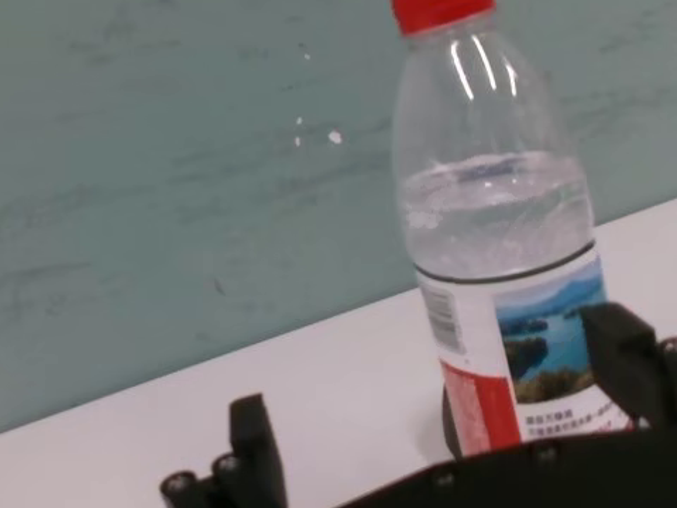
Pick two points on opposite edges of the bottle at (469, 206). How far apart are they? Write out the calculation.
True size ≈ 6.2 cm
Opposite edges: (401, 220), (586, 183)
Size in pixels = sqrt((586 - 401)^2 + (220 - 183)^2) = 189 px
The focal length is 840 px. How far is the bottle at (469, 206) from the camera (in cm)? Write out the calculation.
Depth = focal length * true size / size in pixels = 840 * 6.2 / 189 = 27.6 cm
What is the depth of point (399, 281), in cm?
61.2
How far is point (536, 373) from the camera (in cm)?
28.5
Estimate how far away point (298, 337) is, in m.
0.584
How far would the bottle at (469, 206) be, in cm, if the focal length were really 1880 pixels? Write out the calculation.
Depth = focal length * true size / size in pixels = 1880 * 6.2 / 189 = 61.7 cm
